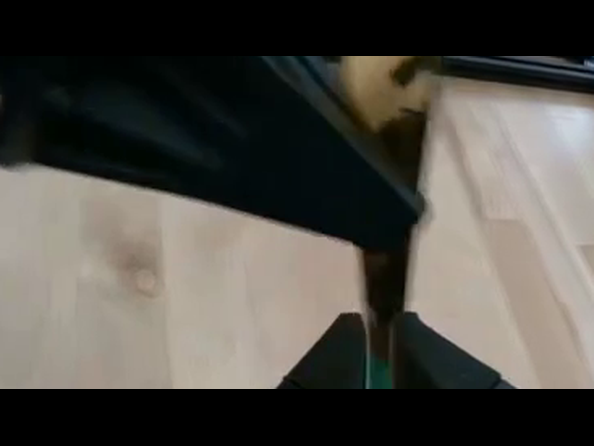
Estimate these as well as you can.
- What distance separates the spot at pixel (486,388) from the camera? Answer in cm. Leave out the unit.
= 7.1
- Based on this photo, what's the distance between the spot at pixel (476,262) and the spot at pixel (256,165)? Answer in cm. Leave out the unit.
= 32.1
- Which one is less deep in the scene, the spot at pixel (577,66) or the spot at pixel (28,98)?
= spot at pixel (28,98)
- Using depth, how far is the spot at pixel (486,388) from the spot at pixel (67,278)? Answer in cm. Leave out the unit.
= 27.7
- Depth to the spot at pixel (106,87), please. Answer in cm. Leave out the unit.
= 10.1
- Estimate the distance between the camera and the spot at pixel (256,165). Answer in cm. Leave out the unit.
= 10.4
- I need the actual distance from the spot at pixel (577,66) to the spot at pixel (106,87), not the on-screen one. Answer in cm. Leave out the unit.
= 59.0
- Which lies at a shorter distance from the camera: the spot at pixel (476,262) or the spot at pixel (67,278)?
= spot at pixel (67,278)
